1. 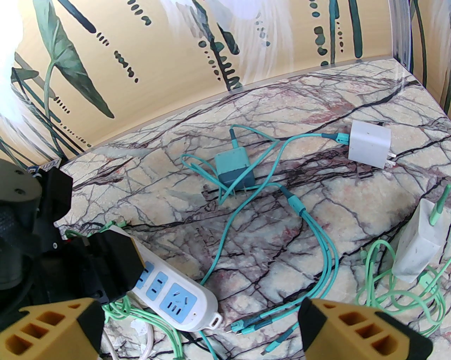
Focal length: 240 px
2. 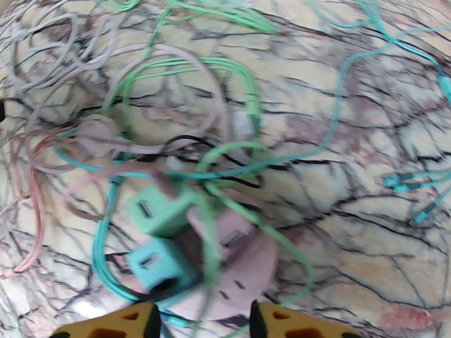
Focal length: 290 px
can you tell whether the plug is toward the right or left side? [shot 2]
left

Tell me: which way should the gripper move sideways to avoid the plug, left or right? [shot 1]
left

